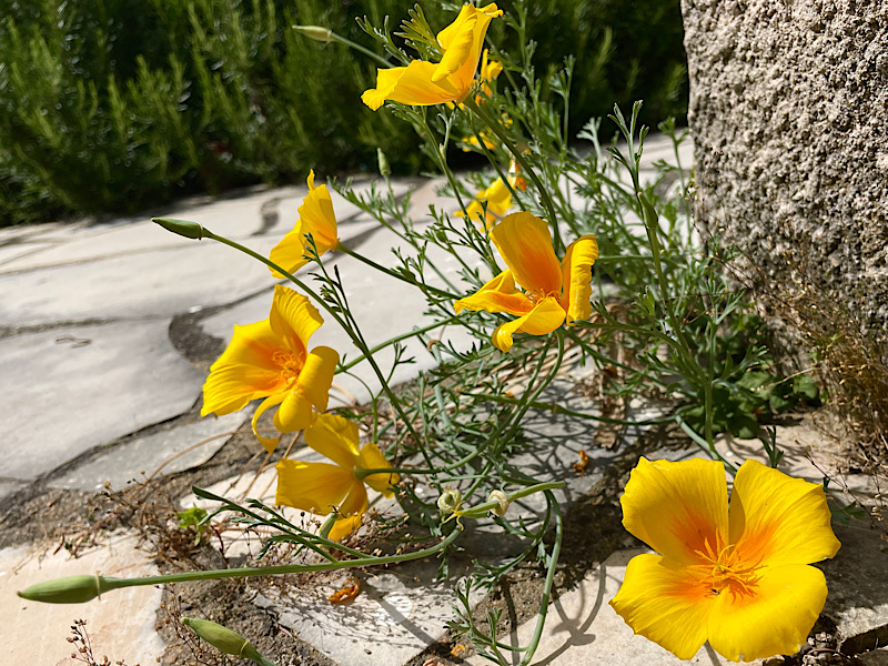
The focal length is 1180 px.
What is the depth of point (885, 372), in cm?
40.8
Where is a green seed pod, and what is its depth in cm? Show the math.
Location: (67, 589)
Edge pixels: (19, 595), (111, 585)
Apparent span = √((111 − 19)² + (595 − 585)²) = 93 px
Physical span ≈ 2.5 cm
Depth = focal length × physical span / apparent span = 1180 × 2.5 / 93 = 31.7 cm
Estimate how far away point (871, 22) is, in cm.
39.1
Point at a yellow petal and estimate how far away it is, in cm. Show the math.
Location: (678, 507)
Edge pixels: (629, 481), (727, 534)
Apparent span = √((727 − 629)² + (534 − 481)²) = 111 px
Physical span ≈ 3.3 cm
Depth = focal length × physical span / apparent span = 1180 × 3.3 / 111 = 35.1 cm
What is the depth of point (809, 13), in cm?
41.3
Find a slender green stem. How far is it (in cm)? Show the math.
Location: (523, 165)
Edge pixels: (470, 94), (563, 249)
Apparent span = √((563 − 470)² + (249 − 94)²) = 181 px
Physical span ≈ 5.7 cm
Depth = focal length × physical span / apparent span = 1180 × 5.7 / 181 = 37.2 cm
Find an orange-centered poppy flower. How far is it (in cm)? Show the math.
Location: (274, 367)
Edge pixels: (220, 415), (315, 308)
Apparent span = √((315 − 220)² + (415 − 308)²) = 143 px
Physical span ≈ 5.0 cm
Depth = focal length × physical span / apparent span = 1180 × 5.0 / 143 = 41.3 cm
